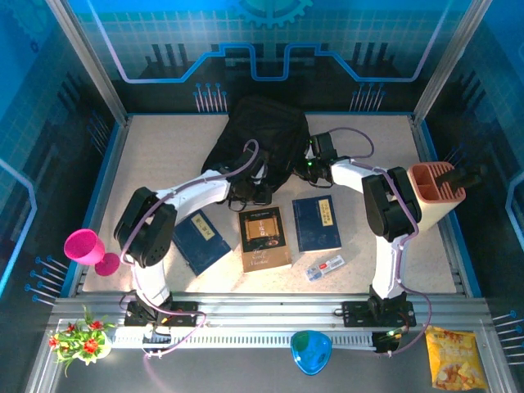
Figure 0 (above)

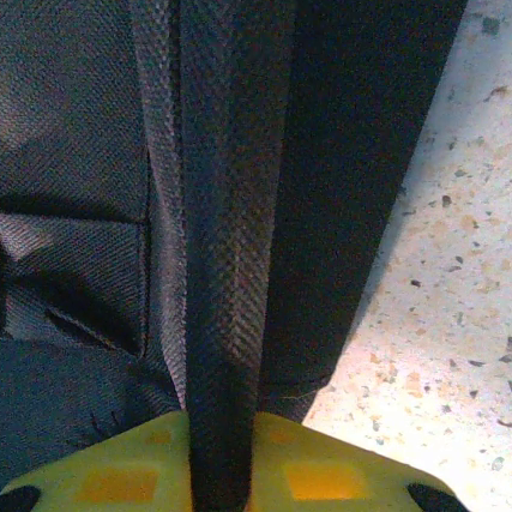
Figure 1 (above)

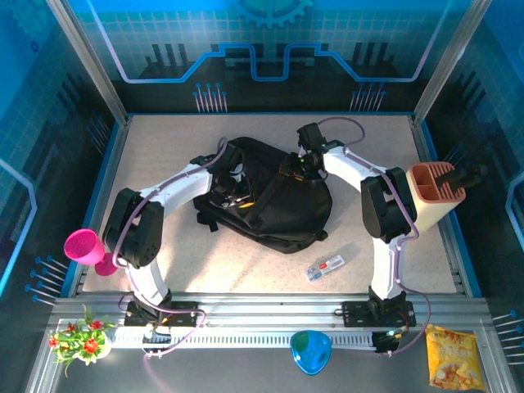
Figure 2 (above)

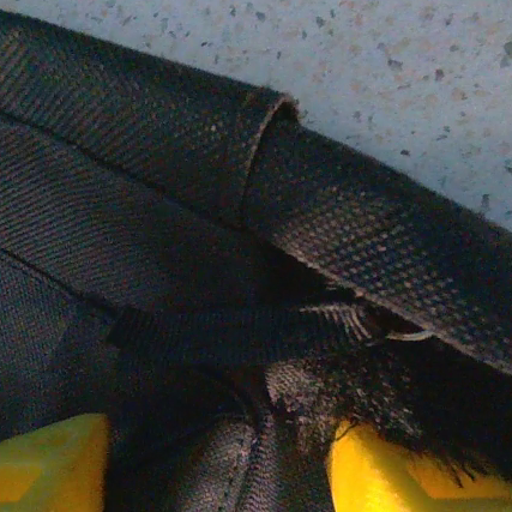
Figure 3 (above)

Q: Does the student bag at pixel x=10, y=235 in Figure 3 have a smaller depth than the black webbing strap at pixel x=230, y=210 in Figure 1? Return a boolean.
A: false
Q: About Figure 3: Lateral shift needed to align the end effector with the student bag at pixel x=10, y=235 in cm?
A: 5.3 to the left
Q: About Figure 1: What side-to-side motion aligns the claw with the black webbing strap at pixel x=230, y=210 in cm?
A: 0.1 to the right
